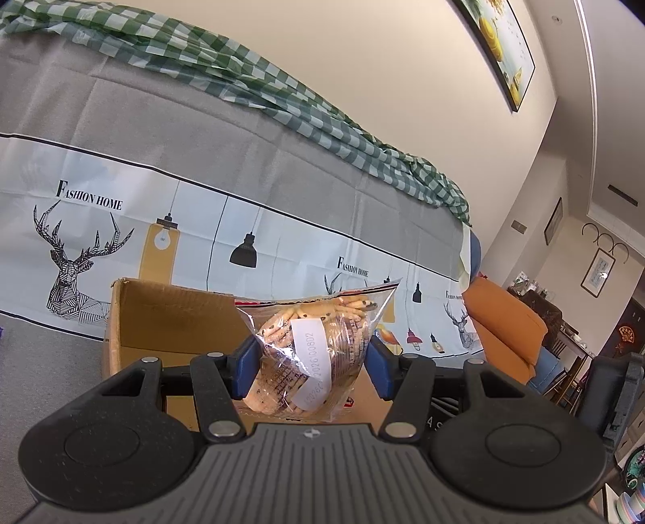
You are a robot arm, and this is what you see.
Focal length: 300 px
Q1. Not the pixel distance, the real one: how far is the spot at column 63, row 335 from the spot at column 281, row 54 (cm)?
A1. 74.4

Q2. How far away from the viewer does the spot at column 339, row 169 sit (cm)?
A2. 68.6

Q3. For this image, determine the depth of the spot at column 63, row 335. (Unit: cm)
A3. 28.3

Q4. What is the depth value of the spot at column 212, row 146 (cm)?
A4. 48.9

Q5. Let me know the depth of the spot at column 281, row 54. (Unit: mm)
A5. 606

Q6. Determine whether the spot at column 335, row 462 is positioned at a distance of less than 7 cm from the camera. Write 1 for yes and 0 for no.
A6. 1

